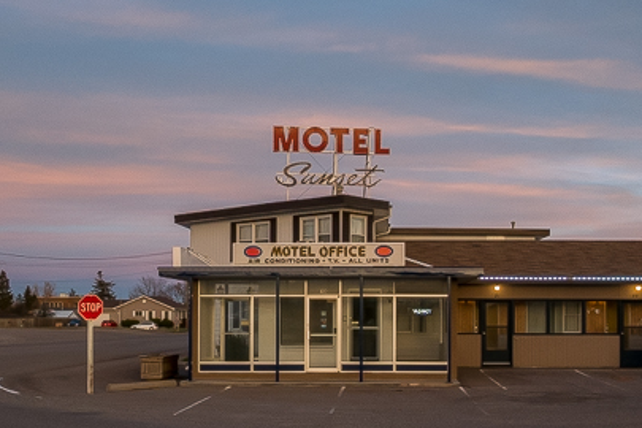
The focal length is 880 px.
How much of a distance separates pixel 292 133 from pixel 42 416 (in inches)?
687

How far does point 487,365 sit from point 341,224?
706 centimetres

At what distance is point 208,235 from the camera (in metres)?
34.5

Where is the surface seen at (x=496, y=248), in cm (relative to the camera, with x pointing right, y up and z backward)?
(664, -129, -3287)

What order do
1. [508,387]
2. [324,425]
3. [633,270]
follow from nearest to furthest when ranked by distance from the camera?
[324,425]
[508,387]
[633,270]

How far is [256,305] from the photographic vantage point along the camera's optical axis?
2607cm

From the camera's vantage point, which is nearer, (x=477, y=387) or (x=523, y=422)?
(x=523, y=422)

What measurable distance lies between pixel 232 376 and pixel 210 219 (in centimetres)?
987

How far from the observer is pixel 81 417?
56.4 ft

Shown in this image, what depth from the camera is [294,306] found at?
2609cm

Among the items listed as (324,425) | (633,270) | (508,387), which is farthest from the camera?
(633,270)

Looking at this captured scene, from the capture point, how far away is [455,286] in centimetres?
2789

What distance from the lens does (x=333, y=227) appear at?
101 ft

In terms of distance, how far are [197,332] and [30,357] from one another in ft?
54.8

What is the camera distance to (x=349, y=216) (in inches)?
1216

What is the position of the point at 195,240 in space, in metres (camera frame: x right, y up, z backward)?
(-5.00, -1.06, -35.24)

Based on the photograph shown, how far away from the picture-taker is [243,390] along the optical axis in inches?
916

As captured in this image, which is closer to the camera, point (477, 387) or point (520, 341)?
point (477, 387)

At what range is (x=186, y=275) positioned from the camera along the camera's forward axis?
25119mm

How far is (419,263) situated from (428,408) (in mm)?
9229

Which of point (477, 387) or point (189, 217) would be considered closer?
point (477, 387)

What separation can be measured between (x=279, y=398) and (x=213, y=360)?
17.3ft

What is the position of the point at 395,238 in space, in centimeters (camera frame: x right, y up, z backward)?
(330, -109, -3868)
